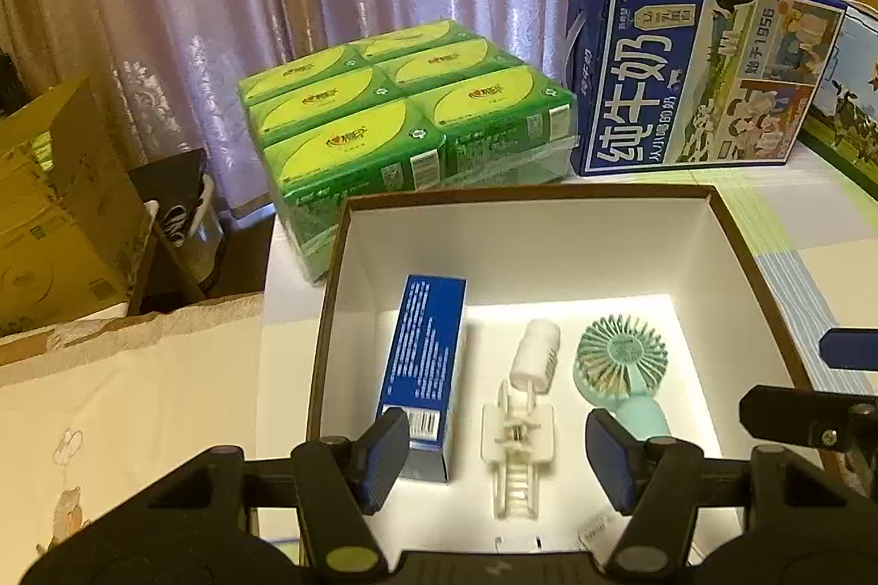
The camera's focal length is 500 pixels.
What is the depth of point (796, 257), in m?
0.43
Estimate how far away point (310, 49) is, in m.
1.10
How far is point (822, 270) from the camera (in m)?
0.42
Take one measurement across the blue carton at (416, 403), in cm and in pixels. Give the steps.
Real span ≈ 12.7 cm
Edge pixels: (410, 477), (427, 276)
Apparent span = √((427 − 410)² + (477 − 276)²) = 202 px
